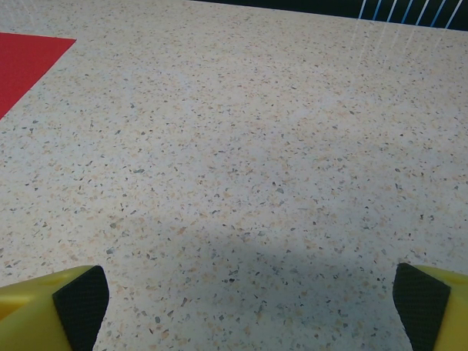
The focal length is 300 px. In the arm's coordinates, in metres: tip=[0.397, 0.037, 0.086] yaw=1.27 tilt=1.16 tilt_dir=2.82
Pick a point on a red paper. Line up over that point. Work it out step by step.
Red paper: pixel (27, 56)
Where the gripper would land: (245, 336)
Gap right in the picture ≈ -0.224 m
Gap up in the picture ≈ 0.253 m
Picture right, in the arm's axes = (cos(yaw), sin(yaw)) = (cos(1.27), sin(1.27)) = (0.296, 0.955)
Picture up, in the arm's axes = (-sin(yaw), cos(yaw)) = (-0.955, 0.296)
Move = gap right × picture right + gap up × picture up = -0.224 × (0.296, 0.955) + 0.253 × (-0.955, 0.296) = (-0.308, -0.139) m
New position = tip + move = (0.397, 0.037) + (-0.308, -0.139) = (0.089, -0.102) m
Length of the move = √((-0.308)² + (-0.139)²) = 0.338 m
Lined up before the move (within 0.02 m)? 0.338 ≥ 0.02, so no
